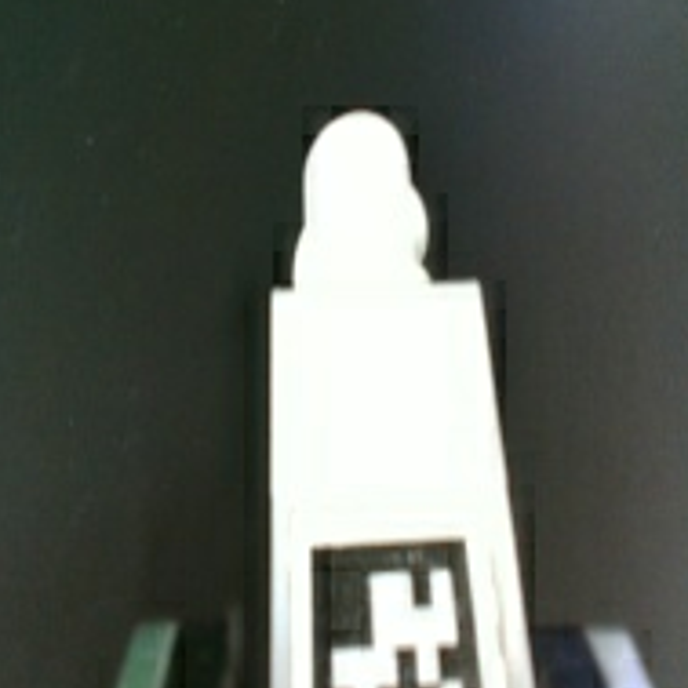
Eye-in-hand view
Depth reading at the point at (16, 12) in centimetres?
Answer: 14.5 cm.
The point at (540, 595) — depth in centimetres?
Answer: Roughly 10.1 cm from the viewpoint.
distance from camera to the point at (256, 576) in centimetres?
Answer: It's 10.0 cm away.
How far apart, point to point, are the point at (540, 595) and the point at (686, 649) in centimetres?
Answer: About 2.5 cm, straight-line.
